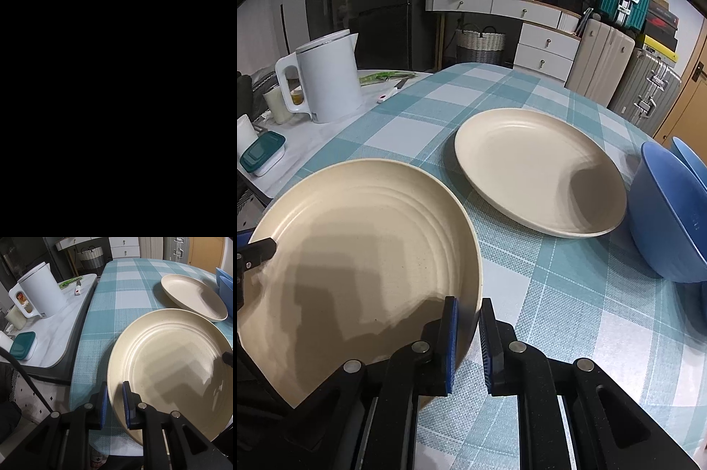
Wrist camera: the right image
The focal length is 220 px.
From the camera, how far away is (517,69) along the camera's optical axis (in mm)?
1106

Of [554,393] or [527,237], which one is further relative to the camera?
[527,237]

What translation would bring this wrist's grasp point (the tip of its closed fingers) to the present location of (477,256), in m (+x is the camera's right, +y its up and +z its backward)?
(0.005, 0.033, -0.007)

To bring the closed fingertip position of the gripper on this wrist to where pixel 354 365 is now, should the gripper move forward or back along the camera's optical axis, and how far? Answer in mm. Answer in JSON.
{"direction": "back", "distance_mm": 66}

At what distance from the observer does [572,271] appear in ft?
0.583

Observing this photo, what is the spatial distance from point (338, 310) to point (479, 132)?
226mm

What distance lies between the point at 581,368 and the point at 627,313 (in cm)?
15.0

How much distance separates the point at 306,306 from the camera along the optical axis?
0.422 feet

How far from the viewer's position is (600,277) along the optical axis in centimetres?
17.8

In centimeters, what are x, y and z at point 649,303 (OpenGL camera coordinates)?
(18.8, -6.7, -16.9)

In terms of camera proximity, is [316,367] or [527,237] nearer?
[316,367]

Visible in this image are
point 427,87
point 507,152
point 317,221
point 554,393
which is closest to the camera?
point 554,393

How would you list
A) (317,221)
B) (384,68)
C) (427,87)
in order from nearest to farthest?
(317,221) < (427,87) < (384,68)

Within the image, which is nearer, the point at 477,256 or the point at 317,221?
the point at 477,256

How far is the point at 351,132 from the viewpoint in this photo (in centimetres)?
24.5

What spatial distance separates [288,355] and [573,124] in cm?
47.1

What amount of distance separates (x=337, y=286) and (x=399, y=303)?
0.172ft

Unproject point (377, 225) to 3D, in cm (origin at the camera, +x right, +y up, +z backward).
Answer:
(-7.4, 0.9, -16.3)

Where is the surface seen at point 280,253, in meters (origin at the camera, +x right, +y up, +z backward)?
(-0.167, -0.012, -0.139)

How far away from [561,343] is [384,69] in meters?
1.996

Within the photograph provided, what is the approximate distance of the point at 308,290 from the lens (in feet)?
0.442

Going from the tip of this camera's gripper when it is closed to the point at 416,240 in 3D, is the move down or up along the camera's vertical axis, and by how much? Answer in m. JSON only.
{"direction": "up", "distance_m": 0.042}

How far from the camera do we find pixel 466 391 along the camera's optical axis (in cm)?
12.2

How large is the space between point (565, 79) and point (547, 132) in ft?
4.005

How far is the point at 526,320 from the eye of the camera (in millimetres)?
152

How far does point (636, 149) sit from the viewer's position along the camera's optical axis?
33.1 centimetres

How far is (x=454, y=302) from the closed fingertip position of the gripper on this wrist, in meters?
0.019
